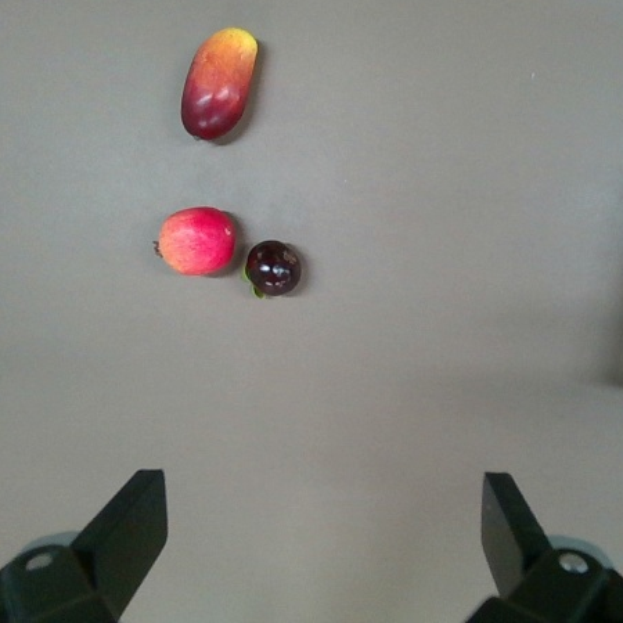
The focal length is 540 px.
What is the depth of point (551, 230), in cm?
59.6
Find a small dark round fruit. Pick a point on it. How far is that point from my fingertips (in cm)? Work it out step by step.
Where the fingertips would meet: at (323, 499), depth ~ 16.4 cm
Small dark round fruit: at (272, 263), depth ~ 56.8 cm
Ahead = object depth - fingertip depth = 56.8 - 16.4 = 40.4 cm
Right of the fingertips ~ -8.0 cm
Down from the fingertips ~ -9.7 cm
Distance = sqrt(ahead**2 + right**2 + down**2) = sqrt(40.4**2 + (-8.0)**2 + (-9.7)**2) = 42.3 cm
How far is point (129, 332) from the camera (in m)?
0.638
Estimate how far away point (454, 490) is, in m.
0.634
